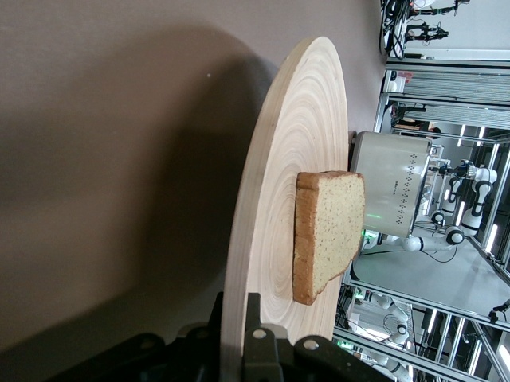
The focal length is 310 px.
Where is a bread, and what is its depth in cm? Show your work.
Pixel: (327, 231)
Endpoints: (327, 284), (330, 171)
Size in the image = √((330 - 327)² + (284 - 171)²) = 113 px
True size ≈ 9.7 cm
Distance from the camera = focal length · true size / size in the image = 310 · 9.7 / 113 = 26.6 cm
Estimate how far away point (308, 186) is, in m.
0.22
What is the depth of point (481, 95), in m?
1.43
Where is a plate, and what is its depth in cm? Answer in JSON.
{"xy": [287, 183], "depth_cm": 21.0}
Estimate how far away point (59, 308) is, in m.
0.12
